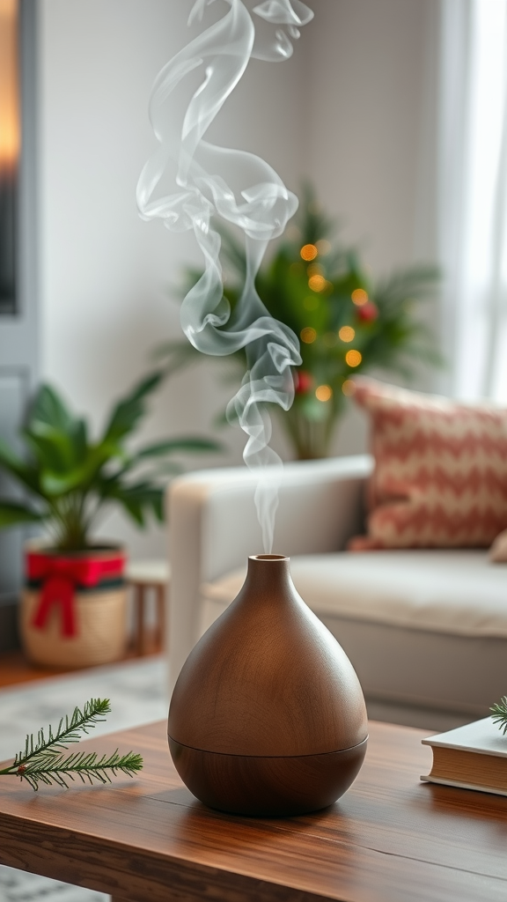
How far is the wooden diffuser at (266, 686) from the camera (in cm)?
103.3
